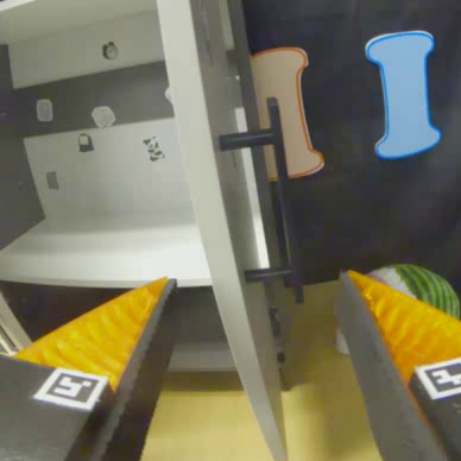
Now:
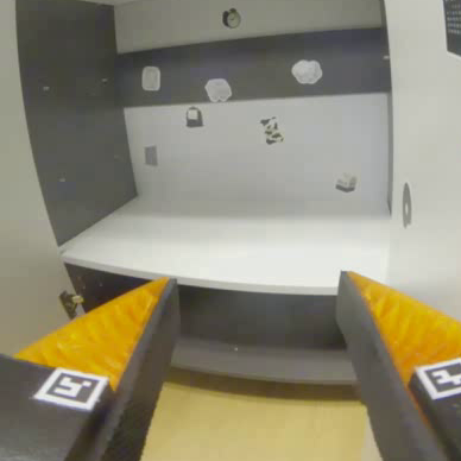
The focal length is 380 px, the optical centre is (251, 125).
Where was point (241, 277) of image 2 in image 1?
[137, 279]
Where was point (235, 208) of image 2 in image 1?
[132, 222]
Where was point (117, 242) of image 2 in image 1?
[36, 259]
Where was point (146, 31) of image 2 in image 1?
[37, 67]
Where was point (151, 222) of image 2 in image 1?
[62, 239]
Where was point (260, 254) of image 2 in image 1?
[153, 259]
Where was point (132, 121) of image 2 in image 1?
[32, 150]
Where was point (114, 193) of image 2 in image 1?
[24, 215]
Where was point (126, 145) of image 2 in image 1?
[29, 172]
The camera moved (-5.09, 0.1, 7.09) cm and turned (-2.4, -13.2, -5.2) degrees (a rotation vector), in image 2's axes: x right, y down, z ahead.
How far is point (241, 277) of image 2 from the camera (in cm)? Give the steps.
In image 1: (137, 279)
Lens distortion: too large to triangulate
Depth: about 40.7 cm
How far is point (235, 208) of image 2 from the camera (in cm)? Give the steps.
In image 1: (132, 222)
Lens distortion: too large to triangulate
Depth: about 60.9 cm
